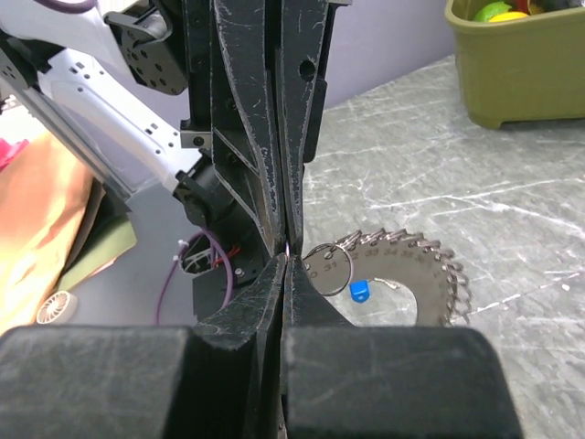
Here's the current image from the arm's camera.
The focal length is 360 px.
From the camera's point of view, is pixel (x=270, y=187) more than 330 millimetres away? Nope.
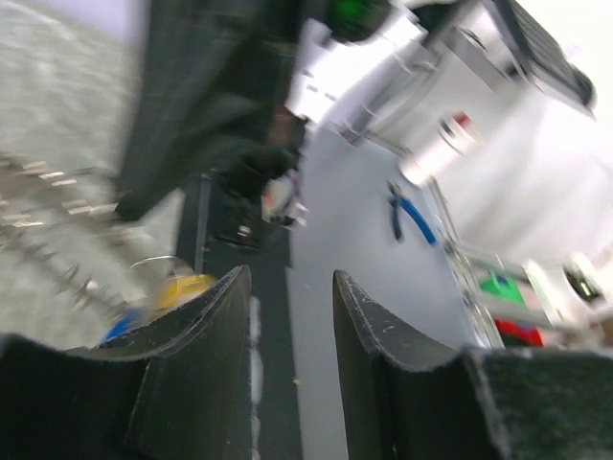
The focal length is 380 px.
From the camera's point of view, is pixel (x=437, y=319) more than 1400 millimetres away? Nope.
